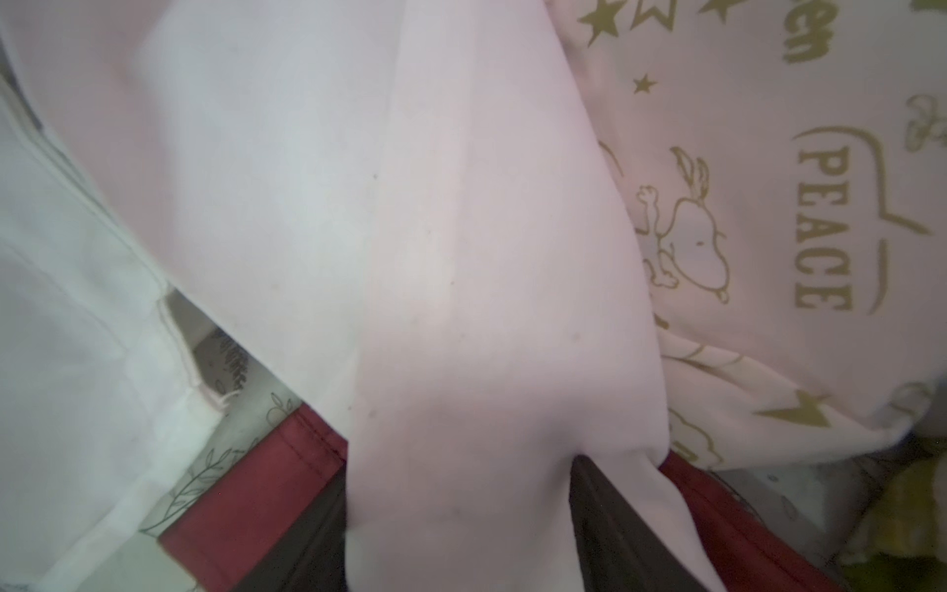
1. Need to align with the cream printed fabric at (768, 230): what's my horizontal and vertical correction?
right by 9.5cm / up by 5.6cm
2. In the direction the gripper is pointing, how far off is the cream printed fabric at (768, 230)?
3.7cm
